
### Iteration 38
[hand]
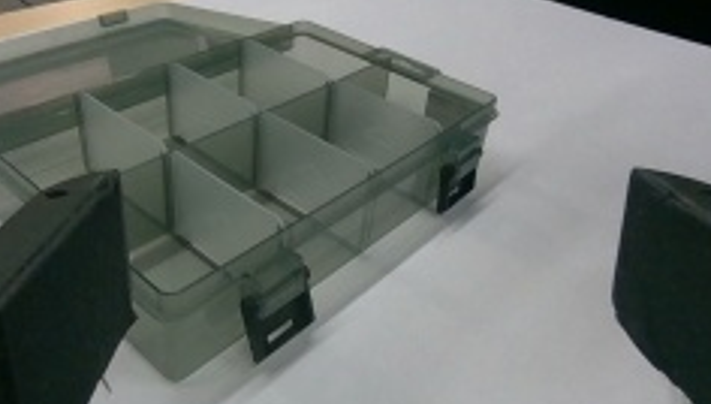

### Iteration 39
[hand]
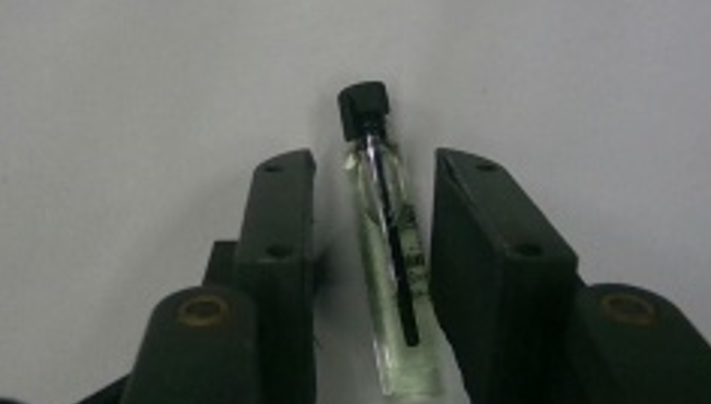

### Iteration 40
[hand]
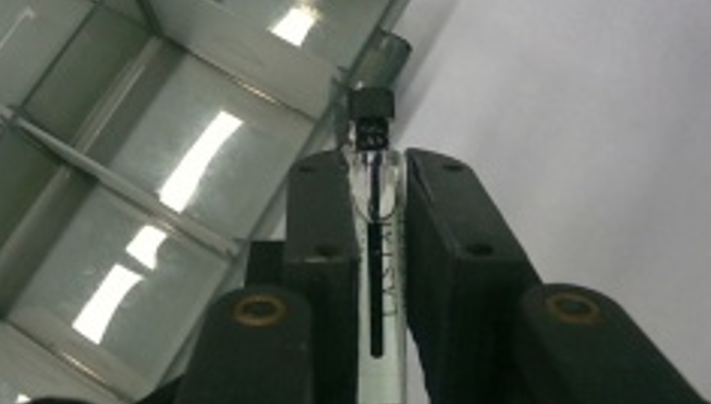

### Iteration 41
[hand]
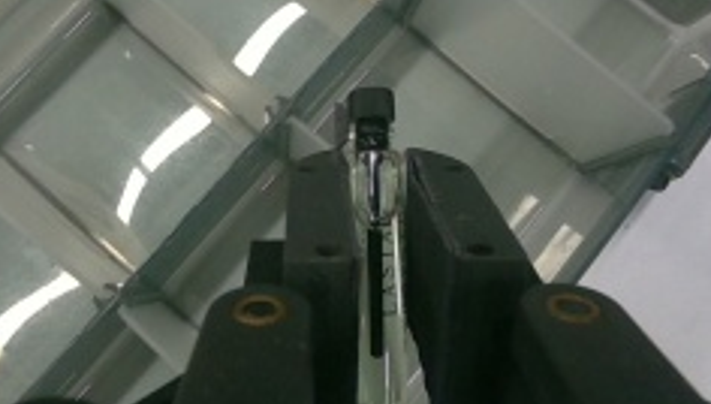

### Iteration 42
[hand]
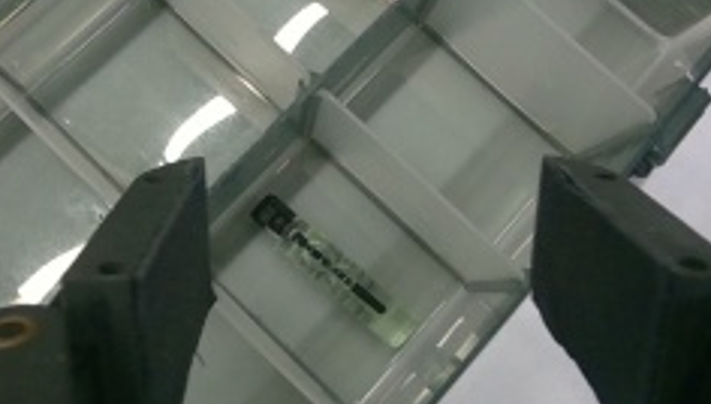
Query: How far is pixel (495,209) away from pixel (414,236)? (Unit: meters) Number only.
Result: 0.024
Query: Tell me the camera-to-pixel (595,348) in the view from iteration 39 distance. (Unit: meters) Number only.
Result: 0.064
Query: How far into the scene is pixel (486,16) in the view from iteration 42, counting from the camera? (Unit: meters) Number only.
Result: 0.164
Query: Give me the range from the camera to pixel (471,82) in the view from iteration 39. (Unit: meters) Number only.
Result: 0.118
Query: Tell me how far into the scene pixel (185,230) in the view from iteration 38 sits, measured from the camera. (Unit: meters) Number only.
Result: 0.259
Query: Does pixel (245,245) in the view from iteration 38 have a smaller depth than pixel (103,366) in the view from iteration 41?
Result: No
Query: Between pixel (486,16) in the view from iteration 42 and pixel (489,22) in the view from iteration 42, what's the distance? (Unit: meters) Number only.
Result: 0.002
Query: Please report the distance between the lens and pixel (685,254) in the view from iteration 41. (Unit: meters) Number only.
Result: 0.175
